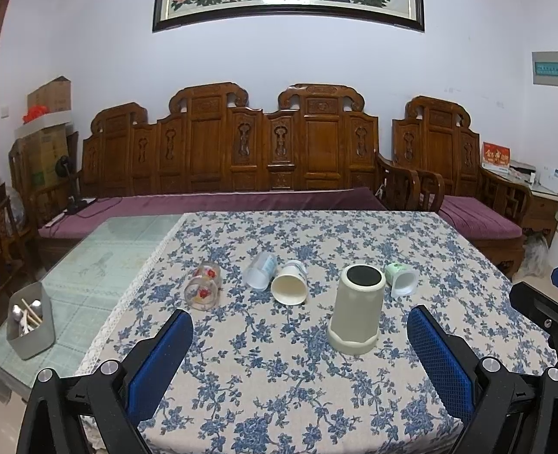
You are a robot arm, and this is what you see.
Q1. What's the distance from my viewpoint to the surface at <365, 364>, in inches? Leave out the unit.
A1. 14.6

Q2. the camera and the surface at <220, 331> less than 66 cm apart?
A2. Yes.

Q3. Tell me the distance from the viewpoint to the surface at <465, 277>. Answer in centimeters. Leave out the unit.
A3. 55.2

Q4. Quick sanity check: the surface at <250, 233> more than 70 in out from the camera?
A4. No.

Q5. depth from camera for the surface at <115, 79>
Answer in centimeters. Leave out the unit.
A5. 144.9

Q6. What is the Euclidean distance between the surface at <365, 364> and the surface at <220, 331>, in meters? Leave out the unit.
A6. 0.261

